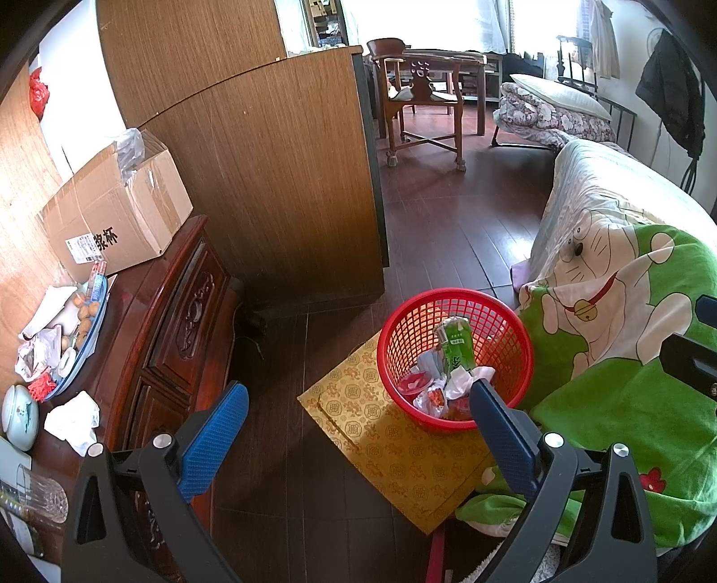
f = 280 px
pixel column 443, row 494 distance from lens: 35.5 centimetres.
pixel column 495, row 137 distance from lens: 157.3 centimetres.
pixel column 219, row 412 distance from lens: 8.5 centimetres.
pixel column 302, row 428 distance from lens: 62.2 centimetres.
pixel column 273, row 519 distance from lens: 47.7 centimetres.
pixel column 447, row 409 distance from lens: 35.4 centimetres.
